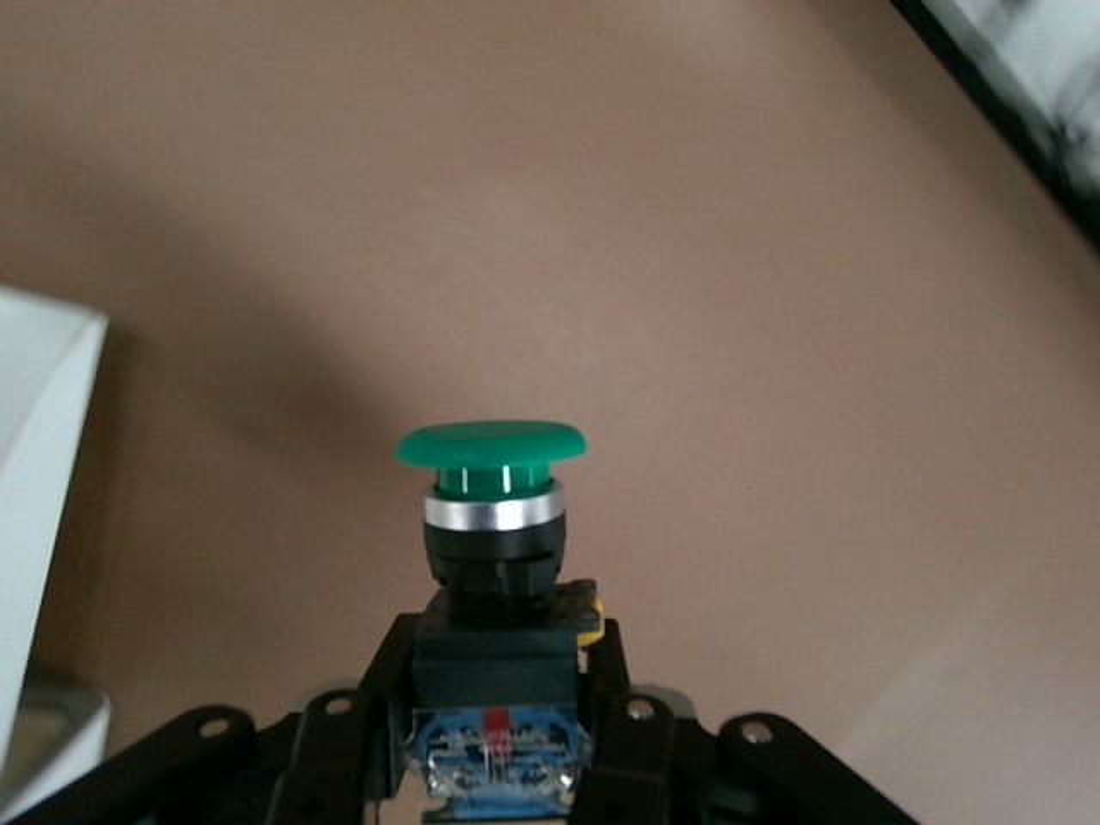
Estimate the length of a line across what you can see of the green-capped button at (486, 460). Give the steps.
Real size ≈ 3.3 cm
Opposite edges: (410, 464), (576, 456)
Size in pixels = √((576 − 410)² + (464 − 456)²) = 166 px
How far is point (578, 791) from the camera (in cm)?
9.1
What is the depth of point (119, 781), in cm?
9.7
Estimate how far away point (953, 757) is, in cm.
46.0
